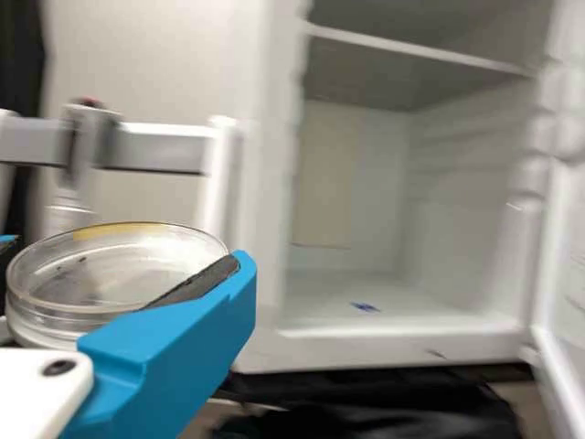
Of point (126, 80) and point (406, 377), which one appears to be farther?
point (126, 80)

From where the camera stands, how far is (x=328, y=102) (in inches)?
25.49

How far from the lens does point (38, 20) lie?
3.313 ft

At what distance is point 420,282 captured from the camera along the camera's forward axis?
61.8cm

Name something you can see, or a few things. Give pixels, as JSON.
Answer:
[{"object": "dish", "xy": [64, 291]}]

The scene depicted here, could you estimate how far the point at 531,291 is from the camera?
438mm

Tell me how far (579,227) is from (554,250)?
35 mm

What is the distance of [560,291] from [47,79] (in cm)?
119.6

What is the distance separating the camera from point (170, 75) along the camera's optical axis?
104.3 centimetres

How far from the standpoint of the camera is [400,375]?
408 mm

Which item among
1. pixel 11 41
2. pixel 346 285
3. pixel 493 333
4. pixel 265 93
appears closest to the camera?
pixel 265 93

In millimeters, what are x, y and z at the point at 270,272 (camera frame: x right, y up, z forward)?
(-19, -46, 353)

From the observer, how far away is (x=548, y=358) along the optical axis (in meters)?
0.366

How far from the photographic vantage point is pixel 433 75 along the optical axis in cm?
48.4

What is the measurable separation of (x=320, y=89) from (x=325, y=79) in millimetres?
50

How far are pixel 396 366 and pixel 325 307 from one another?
0.094 meters

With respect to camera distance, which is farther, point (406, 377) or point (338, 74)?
point (338, 74)

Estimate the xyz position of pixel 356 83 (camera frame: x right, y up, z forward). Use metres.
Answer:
(0.084, 0.175, 0.536)
